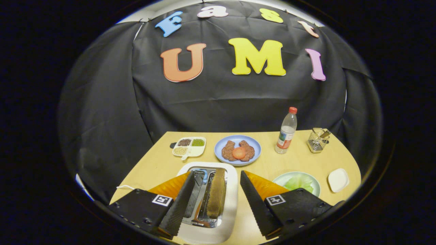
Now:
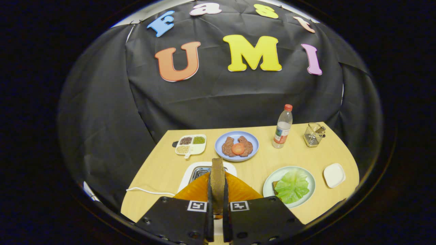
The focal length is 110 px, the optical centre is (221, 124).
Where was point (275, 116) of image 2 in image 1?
[278, 121]
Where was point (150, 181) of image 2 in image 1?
[142, 181]
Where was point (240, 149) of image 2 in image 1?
[241, 154]
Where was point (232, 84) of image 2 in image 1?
[235, 87]
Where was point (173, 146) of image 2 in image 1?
[171, 147]
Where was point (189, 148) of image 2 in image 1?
[187, 150]
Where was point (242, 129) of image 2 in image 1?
[243, 133]
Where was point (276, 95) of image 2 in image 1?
[279, 100]
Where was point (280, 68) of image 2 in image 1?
[284, 73]
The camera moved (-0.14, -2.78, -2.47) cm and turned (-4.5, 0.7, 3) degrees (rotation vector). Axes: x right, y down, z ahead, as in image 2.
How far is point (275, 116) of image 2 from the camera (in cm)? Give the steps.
In image 1: (278, 121)
Lens distortion: too large to triangulate
Estimated depth ≈ 74.4 cm
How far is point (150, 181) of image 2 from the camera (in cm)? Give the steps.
In image 1: (142, 181)
Lens distortion: too large to triangulate
Estimated depth ≈ 32.8 cm
